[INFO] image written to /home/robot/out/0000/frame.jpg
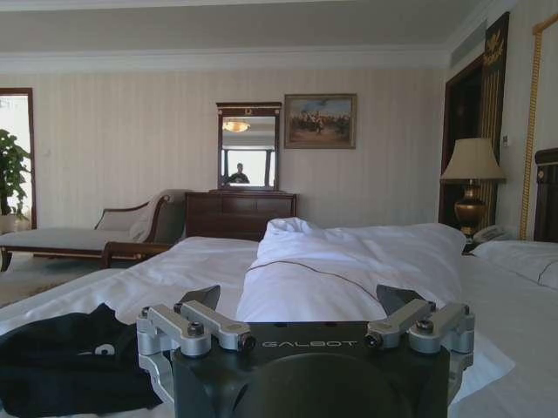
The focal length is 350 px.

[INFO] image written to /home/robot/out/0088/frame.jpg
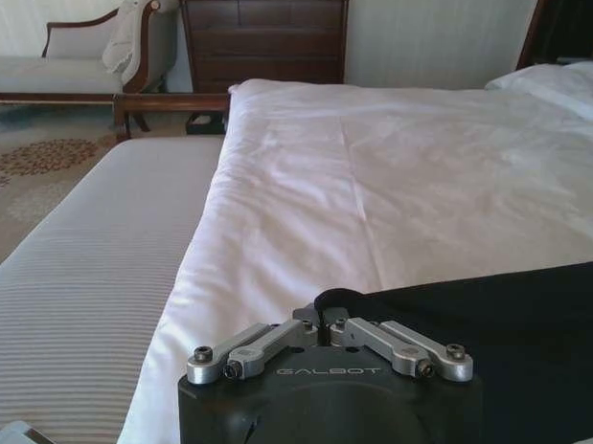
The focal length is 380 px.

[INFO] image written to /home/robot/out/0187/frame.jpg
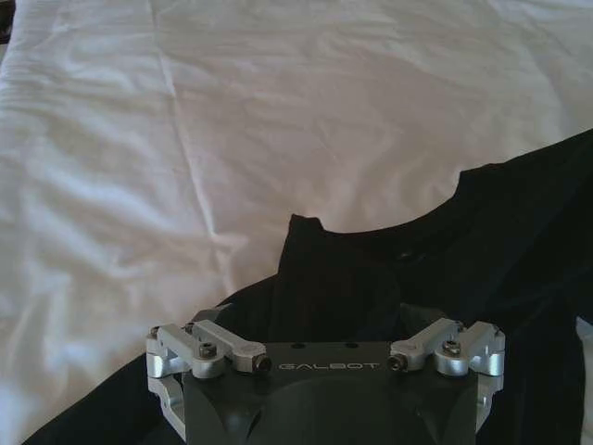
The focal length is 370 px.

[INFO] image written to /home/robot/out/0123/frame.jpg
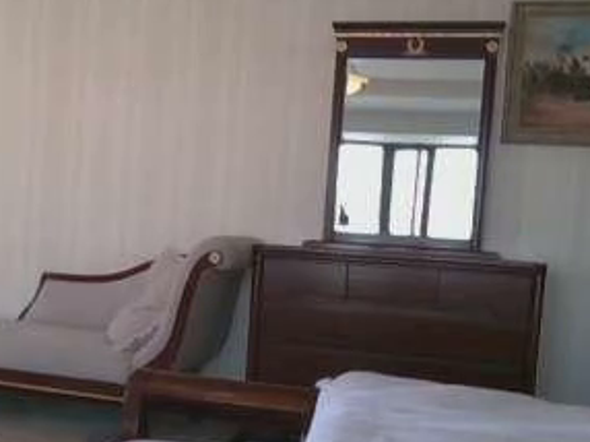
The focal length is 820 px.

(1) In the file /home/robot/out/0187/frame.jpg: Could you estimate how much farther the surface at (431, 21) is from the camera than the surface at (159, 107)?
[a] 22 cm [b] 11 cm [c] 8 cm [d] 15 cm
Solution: d
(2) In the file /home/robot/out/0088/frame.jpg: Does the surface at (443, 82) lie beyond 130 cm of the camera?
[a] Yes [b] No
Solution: a
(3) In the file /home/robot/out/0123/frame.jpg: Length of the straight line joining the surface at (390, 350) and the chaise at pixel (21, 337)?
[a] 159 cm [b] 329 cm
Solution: a
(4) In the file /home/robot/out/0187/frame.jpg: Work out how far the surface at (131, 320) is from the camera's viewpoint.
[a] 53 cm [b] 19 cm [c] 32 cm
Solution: c
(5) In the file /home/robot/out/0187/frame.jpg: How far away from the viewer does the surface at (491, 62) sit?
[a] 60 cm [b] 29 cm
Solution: a
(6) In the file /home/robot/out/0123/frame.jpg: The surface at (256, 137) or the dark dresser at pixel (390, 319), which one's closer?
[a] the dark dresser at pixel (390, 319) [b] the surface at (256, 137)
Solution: a
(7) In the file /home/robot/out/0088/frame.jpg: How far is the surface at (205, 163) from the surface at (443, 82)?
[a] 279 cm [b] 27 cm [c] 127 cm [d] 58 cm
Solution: a
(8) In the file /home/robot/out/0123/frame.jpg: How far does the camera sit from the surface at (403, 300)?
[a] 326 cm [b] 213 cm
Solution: a
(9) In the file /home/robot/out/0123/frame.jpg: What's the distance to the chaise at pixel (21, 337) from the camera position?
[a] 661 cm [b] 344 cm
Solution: b
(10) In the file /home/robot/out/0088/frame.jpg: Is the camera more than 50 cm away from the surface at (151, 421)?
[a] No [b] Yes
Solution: a
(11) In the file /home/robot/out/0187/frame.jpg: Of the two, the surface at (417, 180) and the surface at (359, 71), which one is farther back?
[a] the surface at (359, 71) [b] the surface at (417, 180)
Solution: a
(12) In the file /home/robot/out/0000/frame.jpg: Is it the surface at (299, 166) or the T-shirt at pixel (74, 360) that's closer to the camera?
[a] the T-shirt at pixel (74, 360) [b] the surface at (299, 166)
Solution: a
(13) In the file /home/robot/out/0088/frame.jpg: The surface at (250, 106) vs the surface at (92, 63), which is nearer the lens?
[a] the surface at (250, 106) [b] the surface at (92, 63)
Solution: a
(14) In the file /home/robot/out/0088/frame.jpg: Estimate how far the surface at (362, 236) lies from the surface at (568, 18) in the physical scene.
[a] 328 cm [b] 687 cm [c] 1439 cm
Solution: a
